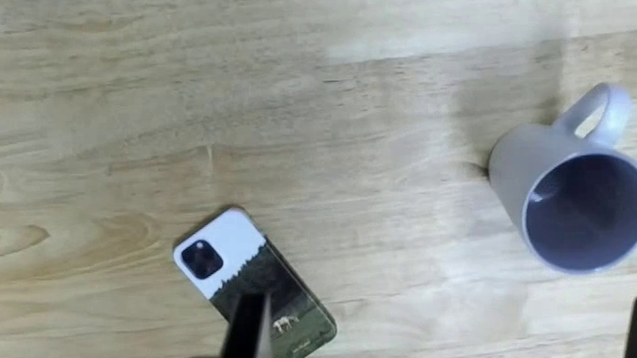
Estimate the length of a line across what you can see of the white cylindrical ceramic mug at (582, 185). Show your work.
Actual size ~ 10.6 cm
Endpoints: (550, 124), (621, 259)
Apparent size = sqrt((621 - 550)**2 + (259 - 124)**2) = 153 px
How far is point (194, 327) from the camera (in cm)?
59.8
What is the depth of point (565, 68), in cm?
51.7
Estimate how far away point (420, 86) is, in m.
0.522
